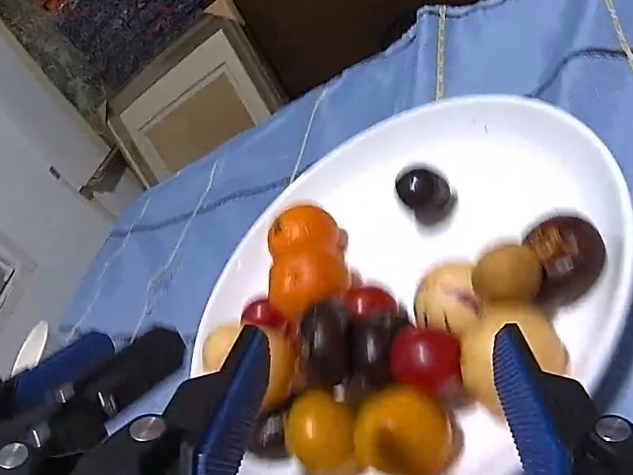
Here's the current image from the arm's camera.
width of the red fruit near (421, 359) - 3 centimeters
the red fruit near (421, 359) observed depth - 17 centimeters
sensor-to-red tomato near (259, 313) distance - 27 centimeters
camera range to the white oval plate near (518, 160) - 26 centimeters
